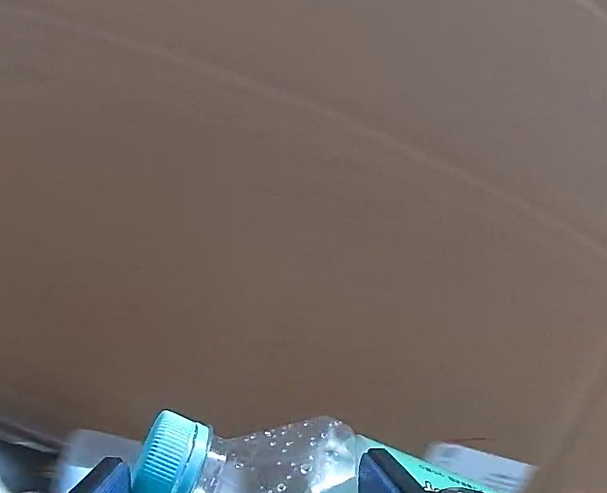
Operator: what is distance of the surface at (505, 9) to the camera
Robot: 32.0 centimetres.
Operator: What's the camera's distance to the surface at (377, 432)?
Robot: 36.3 centimetres.
Operator: How far is the surface at (510, 141) located from the surface at (423, 226)?
Robot: 7.4 centimetres.
Operator: What is the Euclidean distance between the surface at (377, 432) and the surface at (510, 70)?
Robot: 23.6 centimetres.
Operator: what's the real distance the surface at (505, 9) to the surface at (70, 132)
Robot: 25.8 centimetres.
